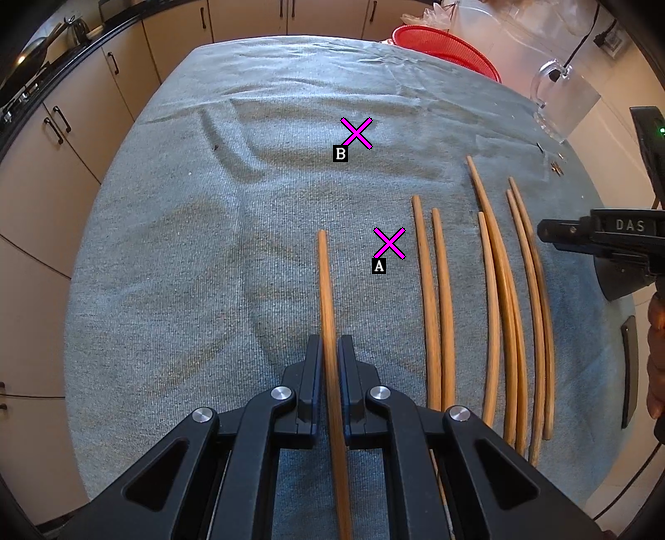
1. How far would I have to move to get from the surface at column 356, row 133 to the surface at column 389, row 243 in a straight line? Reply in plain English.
10.2 cm
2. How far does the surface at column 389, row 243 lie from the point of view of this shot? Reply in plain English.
Depth: 15.2 cm.
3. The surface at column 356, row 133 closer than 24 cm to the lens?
Yep.
